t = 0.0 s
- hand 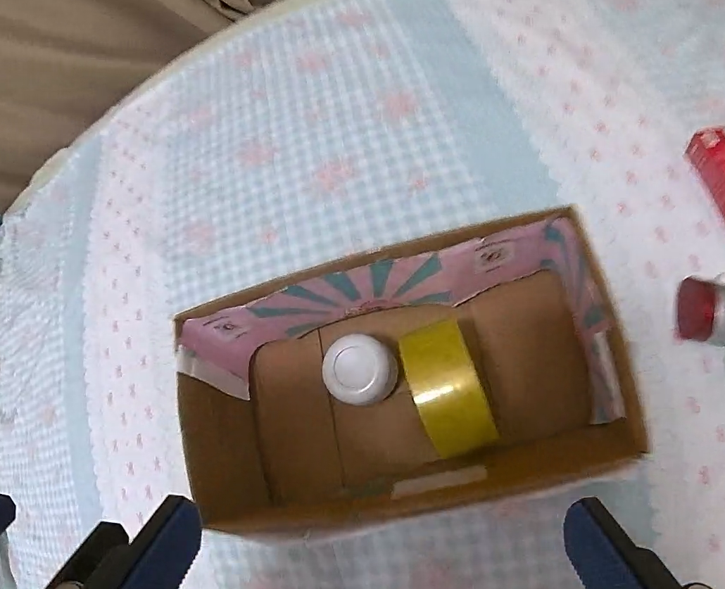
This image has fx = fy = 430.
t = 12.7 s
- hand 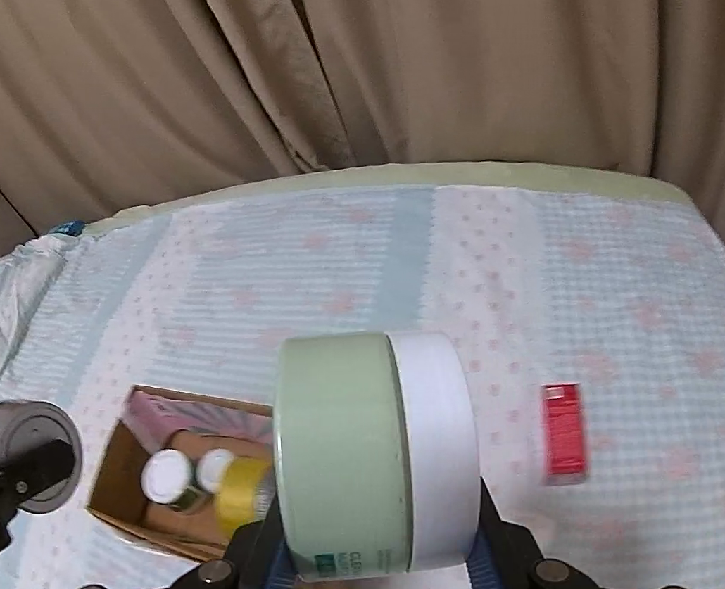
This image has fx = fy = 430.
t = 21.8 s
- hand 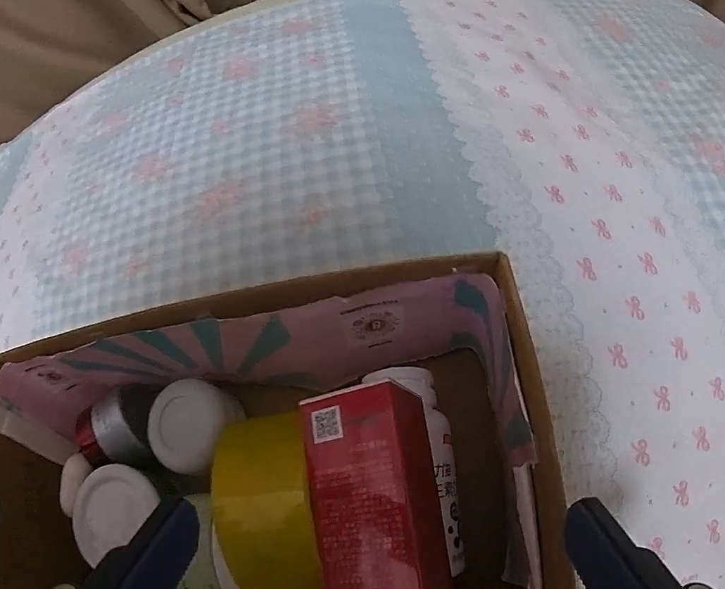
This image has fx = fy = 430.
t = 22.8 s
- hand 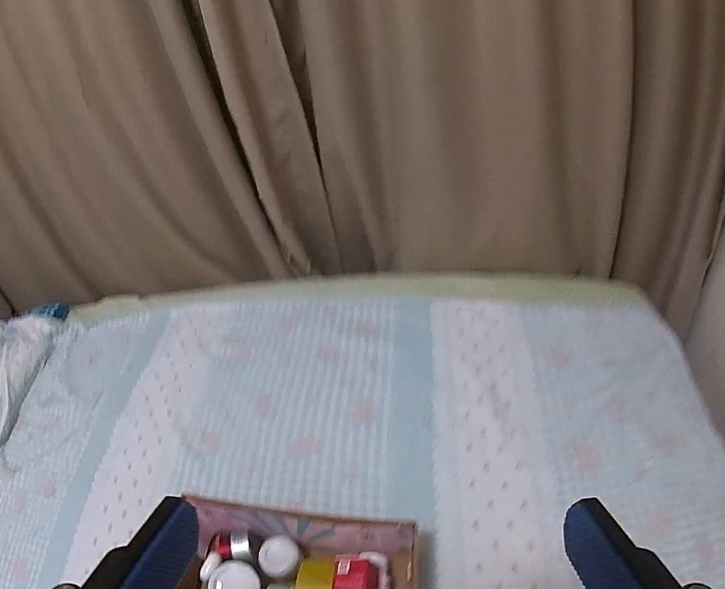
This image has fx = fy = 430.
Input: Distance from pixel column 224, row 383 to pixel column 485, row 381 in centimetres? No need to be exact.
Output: 46 centimetres
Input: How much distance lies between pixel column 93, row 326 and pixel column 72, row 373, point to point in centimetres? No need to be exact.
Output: 17 centimetres
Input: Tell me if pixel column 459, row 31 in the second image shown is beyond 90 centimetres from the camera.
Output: no
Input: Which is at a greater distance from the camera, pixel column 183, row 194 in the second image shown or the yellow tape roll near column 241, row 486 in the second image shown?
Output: pixel column 183, row 194 in the second image shown
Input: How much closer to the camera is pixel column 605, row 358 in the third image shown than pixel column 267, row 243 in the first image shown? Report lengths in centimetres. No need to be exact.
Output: 21 centimetres
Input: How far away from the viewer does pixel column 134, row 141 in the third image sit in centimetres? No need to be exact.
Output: 41 centimetres
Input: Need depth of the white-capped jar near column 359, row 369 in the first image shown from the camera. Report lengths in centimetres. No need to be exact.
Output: 32 centimetres
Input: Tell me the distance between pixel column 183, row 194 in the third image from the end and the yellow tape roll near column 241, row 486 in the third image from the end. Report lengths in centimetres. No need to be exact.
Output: 88 centimetres
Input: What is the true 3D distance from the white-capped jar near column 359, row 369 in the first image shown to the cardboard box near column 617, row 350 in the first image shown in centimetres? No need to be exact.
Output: 18 centimetres
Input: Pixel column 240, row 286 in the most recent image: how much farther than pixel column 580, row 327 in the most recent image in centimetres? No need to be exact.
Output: 26 centimetres
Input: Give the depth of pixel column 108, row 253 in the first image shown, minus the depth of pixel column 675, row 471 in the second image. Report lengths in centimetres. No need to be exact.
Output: 19 centimetres
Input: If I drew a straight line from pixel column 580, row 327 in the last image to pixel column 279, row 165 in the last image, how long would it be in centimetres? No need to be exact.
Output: 69 centimetres
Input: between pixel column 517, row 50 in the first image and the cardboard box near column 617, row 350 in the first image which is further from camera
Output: pixel column 517, row 50 in the first image
